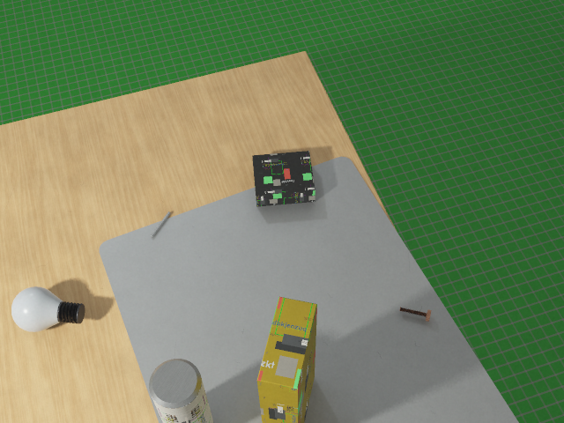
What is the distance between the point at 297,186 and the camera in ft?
3.333

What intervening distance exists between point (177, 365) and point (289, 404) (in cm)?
12.2

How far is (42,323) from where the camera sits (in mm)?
898

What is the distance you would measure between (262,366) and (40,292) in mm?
348

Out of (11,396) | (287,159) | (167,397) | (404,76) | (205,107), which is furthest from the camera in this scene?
(404,76)

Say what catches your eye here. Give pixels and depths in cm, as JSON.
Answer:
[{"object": "box", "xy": [283, 178], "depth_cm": 102.4}]

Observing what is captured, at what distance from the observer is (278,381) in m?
0.688

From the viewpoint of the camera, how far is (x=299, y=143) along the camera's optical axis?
1099 millimetres

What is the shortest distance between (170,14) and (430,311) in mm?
1935

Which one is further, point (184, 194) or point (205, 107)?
point (205, 107)

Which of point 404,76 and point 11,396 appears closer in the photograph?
point 11,396

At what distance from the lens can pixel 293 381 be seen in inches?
27.08

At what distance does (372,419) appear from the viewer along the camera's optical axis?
2.805 ft

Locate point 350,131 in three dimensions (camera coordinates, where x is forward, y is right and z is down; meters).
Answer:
(2.253, 0.208, -0.242)

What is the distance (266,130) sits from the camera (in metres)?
1.114

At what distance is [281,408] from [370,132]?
5.245 ft

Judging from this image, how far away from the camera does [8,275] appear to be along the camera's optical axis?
3.206 ft

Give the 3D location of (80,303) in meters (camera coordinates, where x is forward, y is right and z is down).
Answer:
(0.912, -0.248, 0.113)
